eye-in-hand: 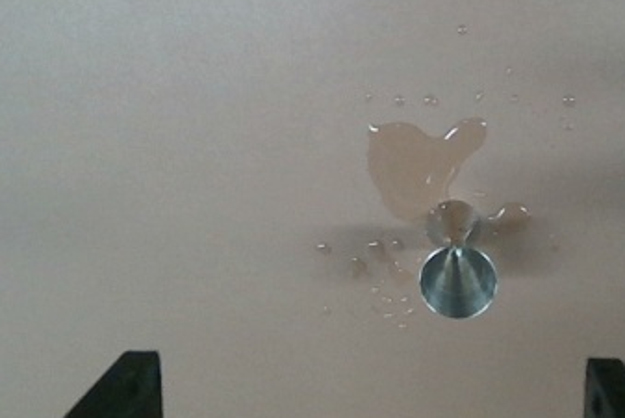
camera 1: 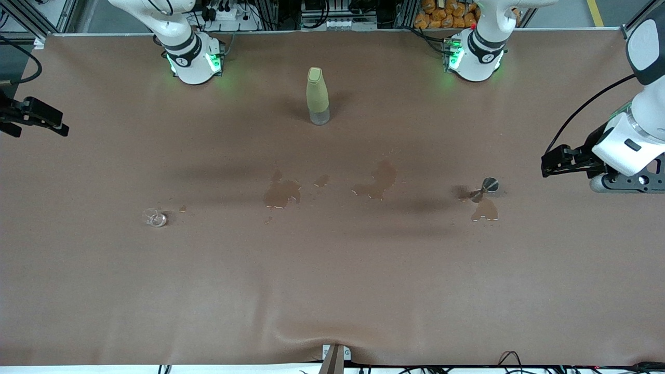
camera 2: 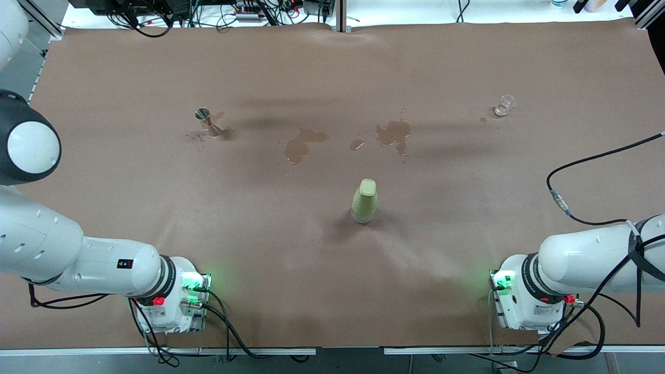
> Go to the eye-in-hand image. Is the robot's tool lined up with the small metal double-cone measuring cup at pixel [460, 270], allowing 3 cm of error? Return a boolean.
False
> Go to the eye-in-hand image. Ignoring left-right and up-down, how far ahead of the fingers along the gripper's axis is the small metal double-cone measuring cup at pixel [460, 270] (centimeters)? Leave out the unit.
27.9
